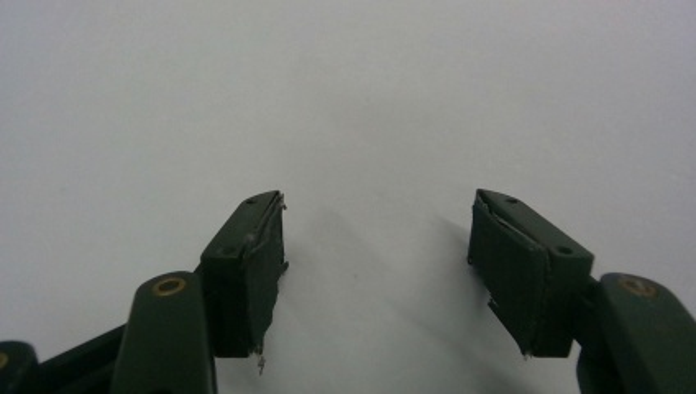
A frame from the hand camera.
For the log: distance between pixel (685, 107) and pixel (455, 314)? Give it in cm.
=> 12.9
Compared with pixel (27, 161), is pixel (476, 53) closer to the camera? Answer yes or no.
=> no
Pixel (56, 43): how much farther than pixel (455, 314)? Give it in cm.
=> 6.5
